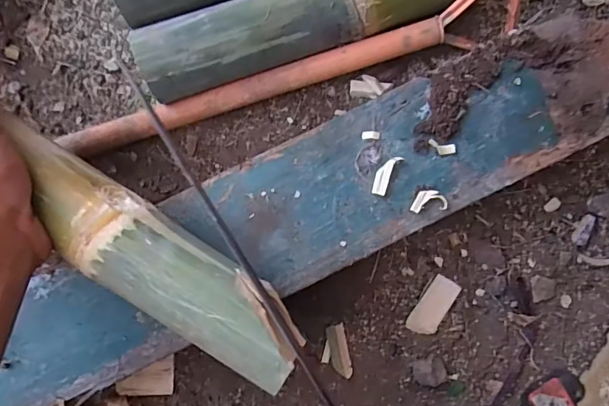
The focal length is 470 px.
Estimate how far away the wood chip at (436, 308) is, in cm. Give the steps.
Edge pixels: (449, 279), (416, 333)
True size ≈ 5.9 cm
Apparent size = √((449 − 416)² + (333 − 279)²) = 63 px
Distance from the camera = focal length × true size / apparent size = 470 × 5.9 / 63 = 44.0 cm
